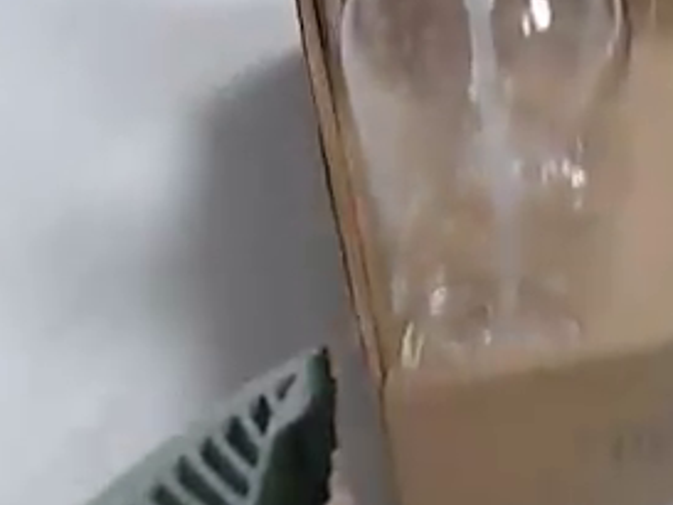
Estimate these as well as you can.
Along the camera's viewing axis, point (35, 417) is 24.3 centimetres out.
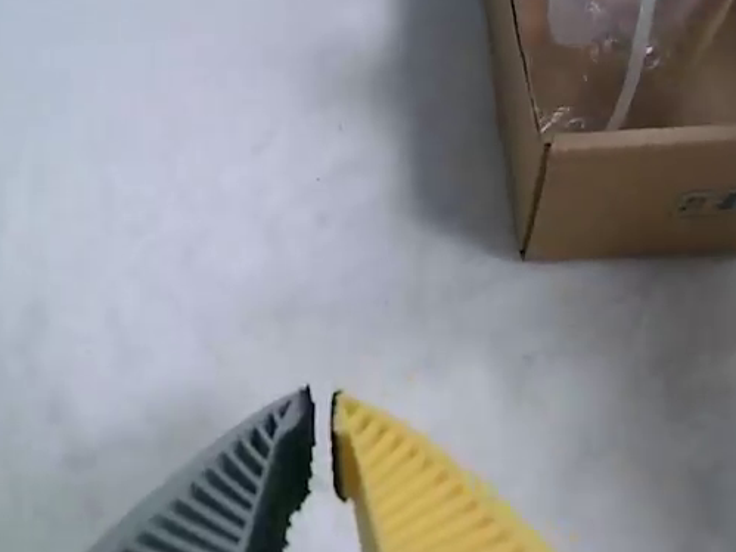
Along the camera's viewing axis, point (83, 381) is 20.0 centimetres out.
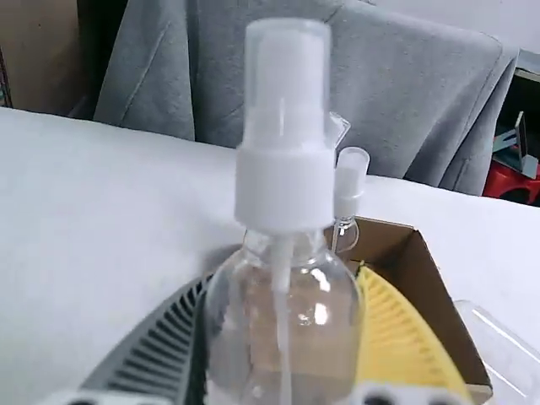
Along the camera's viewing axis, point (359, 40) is 42.8 centimetres out.
